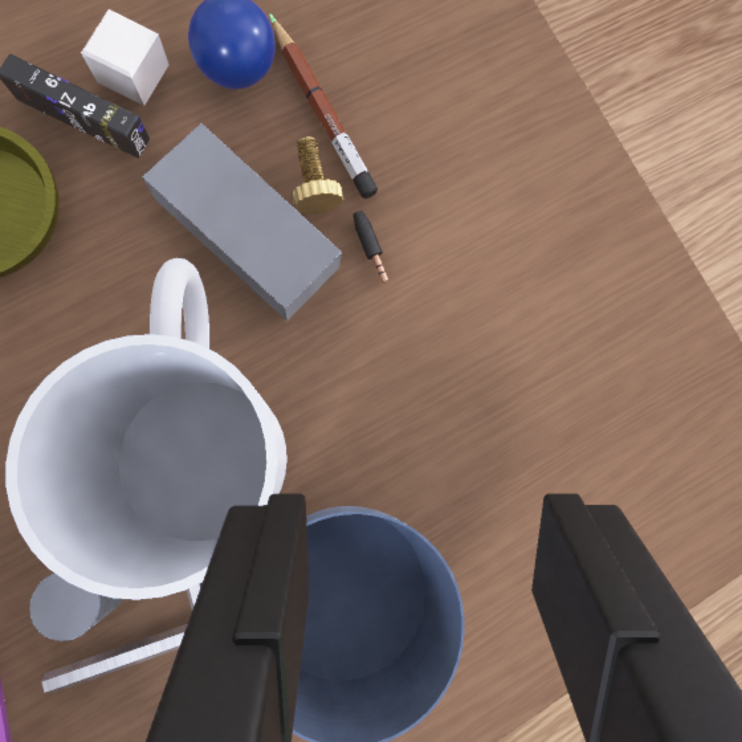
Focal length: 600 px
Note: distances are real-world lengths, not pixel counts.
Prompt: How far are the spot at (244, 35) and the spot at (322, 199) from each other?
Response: 0.078 m

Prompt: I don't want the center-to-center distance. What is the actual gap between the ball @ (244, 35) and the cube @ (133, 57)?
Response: 0.013 m

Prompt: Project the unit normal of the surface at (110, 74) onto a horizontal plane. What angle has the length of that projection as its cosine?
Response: 1°

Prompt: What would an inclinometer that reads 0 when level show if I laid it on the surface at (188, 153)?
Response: 0°

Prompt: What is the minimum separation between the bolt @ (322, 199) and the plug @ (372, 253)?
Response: 0.007 m

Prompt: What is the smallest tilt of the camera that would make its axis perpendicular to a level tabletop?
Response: 10°

